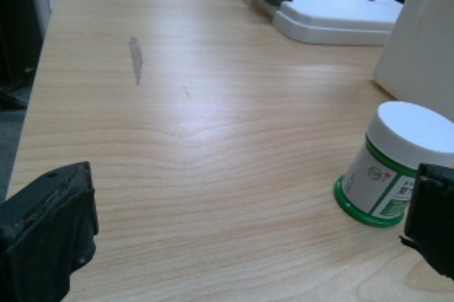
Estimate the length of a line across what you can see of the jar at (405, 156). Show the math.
Physical size: about 6.6 cm
Opposite edges: (368, 224), (431, 110)
Size in the image = sqrt((431 - 368)^2 + (224 - 110)^2) = 130 px
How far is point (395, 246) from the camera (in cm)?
16.0
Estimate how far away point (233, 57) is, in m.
0.302
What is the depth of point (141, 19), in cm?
34.1
